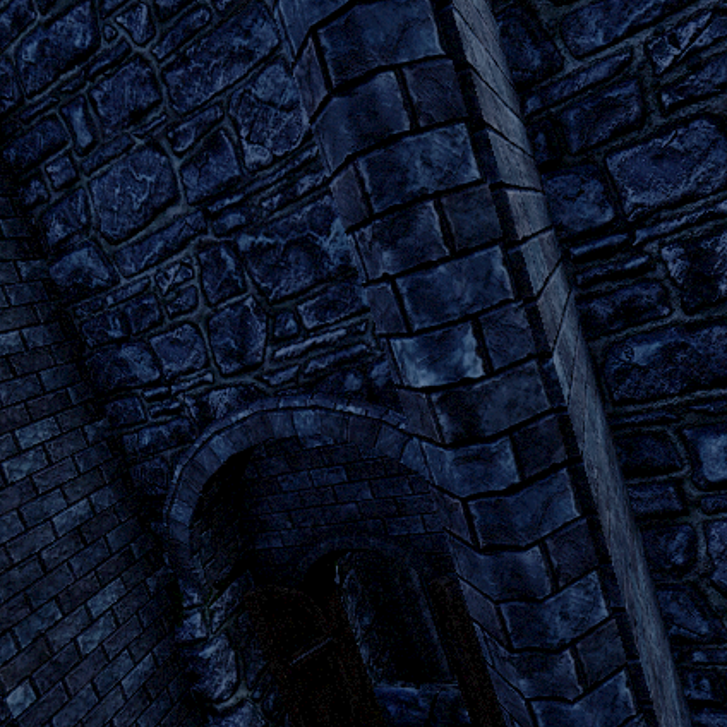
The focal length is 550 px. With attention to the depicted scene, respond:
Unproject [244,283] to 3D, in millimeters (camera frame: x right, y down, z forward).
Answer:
(-886, -596, 4046)

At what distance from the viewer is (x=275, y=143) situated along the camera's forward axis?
144 inches

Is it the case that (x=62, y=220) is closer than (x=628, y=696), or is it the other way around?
(x=628, y=696)

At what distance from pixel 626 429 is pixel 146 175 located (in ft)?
12.4

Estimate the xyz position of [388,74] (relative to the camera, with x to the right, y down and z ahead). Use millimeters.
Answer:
(70, -822, 1548)

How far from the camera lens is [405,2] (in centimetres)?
156

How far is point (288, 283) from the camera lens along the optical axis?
390cm

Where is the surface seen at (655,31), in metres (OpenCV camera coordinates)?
(1.46, -1.66, 2.74)

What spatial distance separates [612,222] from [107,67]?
3.71 metres

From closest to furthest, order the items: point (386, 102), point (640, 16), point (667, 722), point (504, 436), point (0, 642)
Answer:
point (386, 102) → point (504, 436) → point (667, 722) → point (640, 16) → point (0, 642)

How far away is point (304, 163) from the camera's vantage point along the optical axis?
3.63m

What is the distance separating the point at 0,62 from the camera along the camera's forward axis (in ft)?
14.4

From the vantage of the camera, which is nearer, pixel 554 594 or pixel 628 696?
pixel 554 594

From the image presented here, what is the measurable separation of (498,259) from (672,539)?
8.54 ft

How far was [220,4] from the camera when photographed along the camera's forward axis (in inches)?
140

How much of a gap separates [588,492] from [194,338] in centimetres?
333

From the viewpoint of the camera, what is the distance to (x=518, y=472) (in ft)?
5.69

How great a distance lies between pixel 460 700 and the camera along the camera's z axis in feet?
21.3

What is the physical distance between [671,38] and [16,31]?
465 centimetres

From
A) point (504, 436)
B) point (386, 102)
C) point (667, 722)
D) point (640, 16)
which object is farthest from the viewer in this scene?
point (640, 16)

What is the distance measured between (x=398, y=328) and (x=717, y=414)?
2.31 meters

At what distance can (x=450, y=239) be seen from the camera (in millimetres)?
1629
